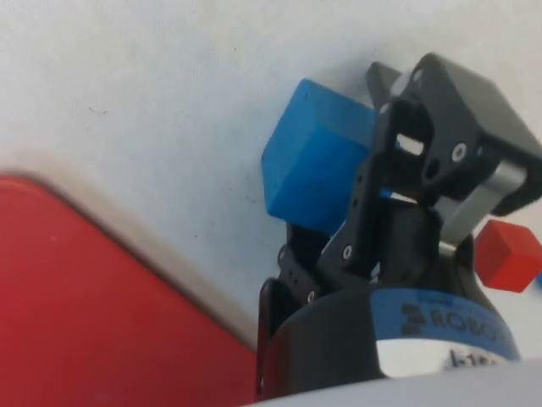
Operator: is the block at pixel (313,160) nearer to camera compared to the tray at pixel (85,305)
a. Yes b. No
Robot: a
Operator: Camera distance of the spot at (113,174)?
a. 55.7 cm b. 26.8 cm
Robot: b
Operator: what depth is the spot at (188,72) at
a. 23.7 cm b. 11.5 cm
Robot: a
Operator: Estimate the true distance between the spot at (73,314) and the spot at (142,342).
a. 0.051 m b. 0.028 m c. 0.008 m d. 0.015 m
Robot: a
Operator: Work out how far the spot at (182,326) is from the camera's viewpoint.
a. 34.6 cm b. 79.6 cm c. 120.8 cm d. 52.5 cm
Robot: a
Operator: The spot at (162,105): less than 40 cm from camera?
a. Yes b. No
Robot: a
